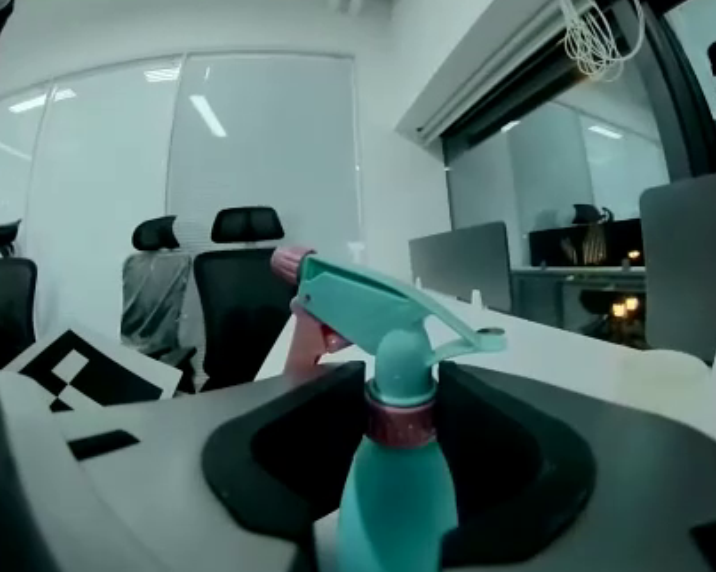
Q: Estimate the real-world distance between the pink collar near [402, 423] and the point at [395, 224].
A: 1.58 meters
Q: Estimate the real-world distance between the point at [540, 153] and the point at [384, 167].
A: 0.91 meters
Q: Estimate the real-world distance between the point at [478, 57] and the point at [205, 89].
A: 1.58 meters
